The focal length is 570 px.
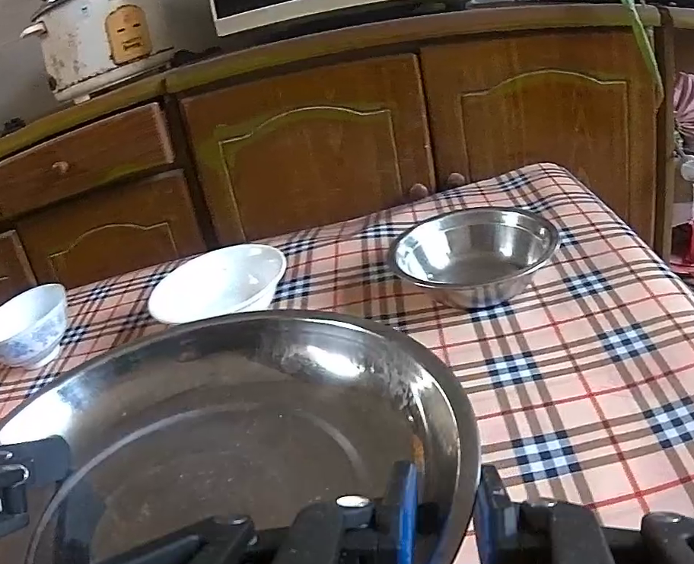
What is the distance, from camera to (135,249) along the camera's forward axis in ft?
3.164

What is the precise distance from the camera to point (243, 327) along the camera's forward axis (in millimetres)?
230

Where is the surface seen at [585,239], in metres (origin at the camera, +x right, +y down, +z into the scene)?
(0.262, -0.051, 0.590)

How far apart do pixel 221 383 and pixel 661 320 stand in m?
0.386

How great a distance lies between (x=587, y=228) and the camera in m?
0.611

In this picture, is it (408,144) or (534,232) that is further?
(408,144)

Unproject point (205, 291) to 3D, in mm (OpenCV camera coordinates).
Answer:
(-161, 9, 632)

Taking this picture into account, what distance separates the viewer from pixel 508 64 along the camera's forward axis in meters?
0.784

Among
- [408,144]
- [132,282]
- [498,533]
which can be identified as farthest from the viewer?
[408,144]

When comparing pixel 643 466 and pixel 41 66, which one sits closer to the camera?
pixel 643 466

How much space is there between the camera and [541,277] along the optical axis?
21.78 inches

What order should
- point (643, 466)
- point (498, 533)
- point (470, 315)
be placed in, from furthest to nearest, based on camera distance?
point (470, 315)
point (643, 466)
point (498, 533)

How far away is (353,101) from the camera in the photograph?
0.831 meters

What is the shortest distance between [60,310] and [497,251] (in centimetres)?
50.7

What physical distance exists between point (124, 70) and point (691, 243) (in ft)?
3.882

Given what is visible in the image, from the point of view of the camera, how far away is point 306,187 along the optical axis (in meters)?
0.898

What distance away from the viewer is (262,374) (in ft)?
0.733

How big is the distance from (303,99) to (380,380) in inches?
28.10

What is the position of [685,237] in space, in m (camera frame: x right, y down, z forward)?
(0.713, -0.112, 1.056)

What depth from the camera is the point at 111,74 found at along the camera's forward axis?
0.966 m

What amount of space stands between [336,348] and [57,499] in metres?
0.125

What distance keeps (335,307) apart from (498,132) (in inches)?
16.86

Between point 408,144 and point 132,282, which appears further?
point 408,144
